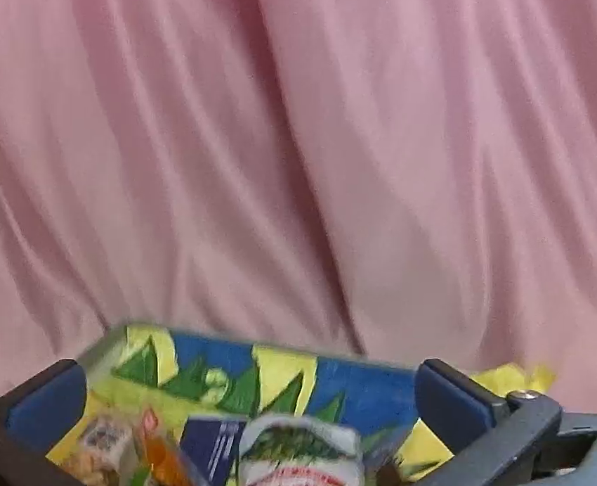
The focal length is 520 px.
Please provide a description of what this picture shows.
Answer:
The picture shows a colourful open container holding several packaged items in front of draped pink fabric, with the dark jaws of a gripper visible at either side.
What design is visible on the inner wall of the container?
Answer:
Green, leaf-like pointed shapes
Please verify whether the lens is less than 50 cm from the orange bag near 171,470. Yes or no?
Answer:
yes
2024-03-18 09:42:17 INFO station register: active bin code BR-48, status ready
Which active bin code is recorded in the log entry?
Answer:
The recorded active bin code is BR-48.
